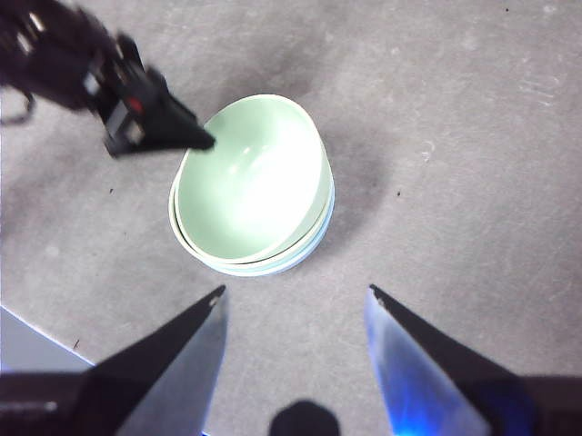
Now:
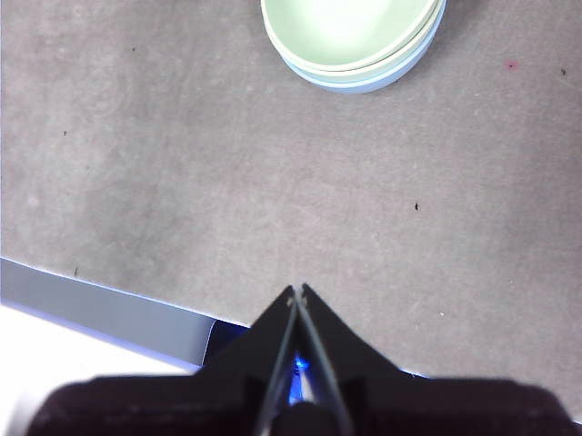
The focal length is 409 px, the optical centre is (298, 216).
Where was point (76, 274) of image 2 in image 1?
[75, 347]
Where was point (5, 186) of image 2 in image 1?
[26, 226]
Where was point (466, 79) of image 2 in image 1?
[547, 260]
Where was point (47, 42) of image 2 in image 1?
hidden
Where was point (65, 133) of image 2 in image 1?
[112, 190]
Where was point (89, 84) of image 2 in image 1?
hidden
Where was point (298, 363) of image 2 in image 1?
on the gripper
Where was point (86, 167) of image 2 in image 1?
[124, 232]
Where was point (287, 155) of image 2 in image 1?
[345, 282]
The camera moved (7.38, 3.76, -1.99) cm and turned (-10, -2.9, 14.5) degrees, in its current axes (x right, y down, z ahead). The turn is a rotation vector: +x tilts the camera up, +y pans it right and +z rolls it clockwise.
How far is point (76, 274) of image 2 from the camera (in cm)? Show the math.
Match in image 1: (75, 347)
Lens distortion: small
With the camera's turn undone = (75, 347) rotated by (10, 2.9, -14.5) degrees = (139, 315)
Parallax in x = 139 - 76 = 63 px
Pixels from centre = 139 - 298 = -159 px
Depth = (focal length × move right - pixels from centre × move ahead) / parallax = (409 × 7.38 - (-159) × (-1.99)) / 63 = (3018.42 - 316.41) / 63 = 2702.01 / 63 = 42.9 cm
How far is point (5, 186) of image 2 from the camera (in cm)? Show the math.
Match in image 1: (26, 226)
Lens distortion: small
With the camera's turn undone = (26, 226) rotated by (10, 2.9, -14.5) degrees = (57, 219)
Parallax in x = 57 - 5 = 52 px
Pixels from centre = 57 - 298 = -241 px
Depth = (focal length × move right - pixels from centre × move ahead) / parallax = (409 × 7.38 - (-241) × (-1.99)) / 52 = (3018.42 - 479.59) / 52 = 2538.83 / 52 = 48.8 cm
